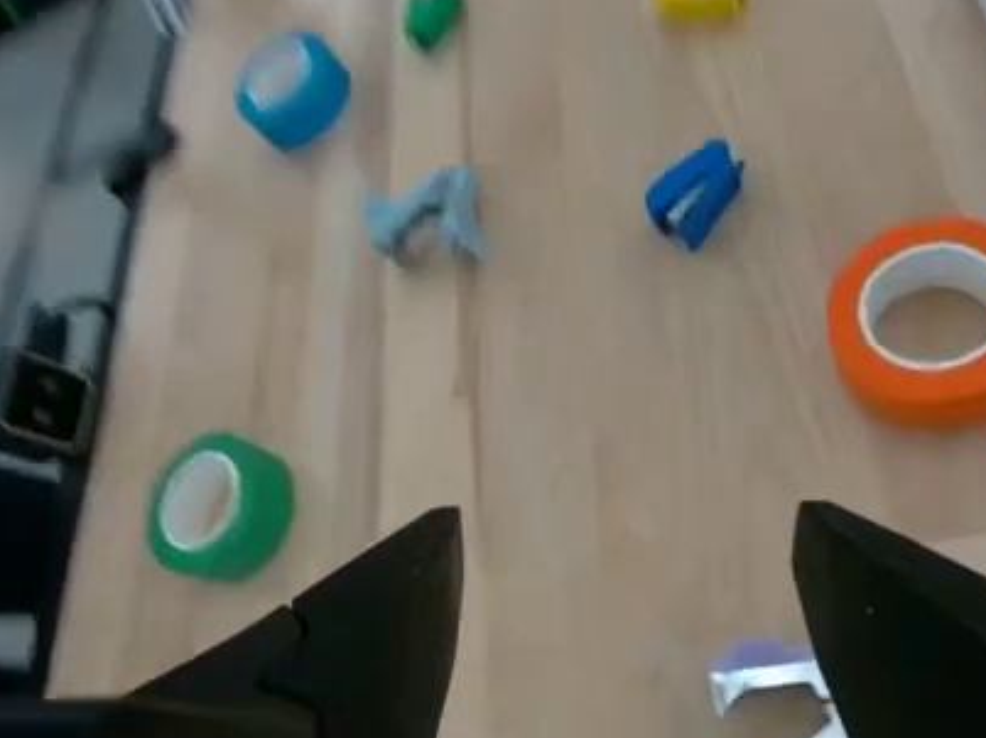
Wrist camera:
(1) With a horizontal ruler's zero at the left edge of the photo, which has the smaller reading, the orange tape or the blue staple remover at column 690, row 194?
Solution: the blue staple remover
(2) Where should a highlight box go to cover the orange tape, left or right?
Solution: right
